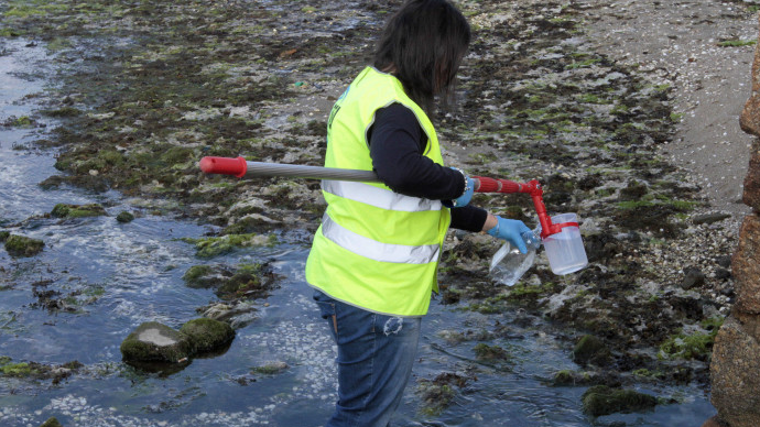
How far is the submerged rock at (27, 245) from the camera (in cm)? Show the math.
Edge pixels: (4, 243), (43, 250)
Actual size ≈ 28.3 cm
Size in pixels = √((43 - 4)² + (250 - 243)²) = 40 px
Focal length ≈ 990 px
Depth = focal length · actual size / size in pixels = 990 · 28.3 / 40 = 700.4 cm
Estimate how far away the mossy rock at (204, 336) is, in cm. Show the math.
Edge pixels: (180, 331), (235, 331)
Actual size ≈ 32.5 cm
Size in pixels = 235 - 180 = 55 px
Depth = focal length · actual size / size in pixels = 990 · 32.5 / 55 = 585.0 cm
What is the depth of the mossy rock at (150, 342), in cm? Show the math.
Edge pixels: (119, 347), (189, 348)
Actual size ≈ 39.7 cm
Size in pixels = √((189 - 119)² + (348 - 347)²) = 70 px
Depth = focal length · actual size / size in pixels = 990 · 39.7 / 70 = 561.5 cm
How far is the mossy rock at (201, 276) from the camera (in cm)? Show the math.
Edge pixels: (182, 277), (226, 277)
Actual size ≈ 29.6 cm
Size in pixels = 226 - 182 = 44 px
Depth = focal length · actual size / size in pixels = 990 · 29.6 / 44 = 666.0 cm
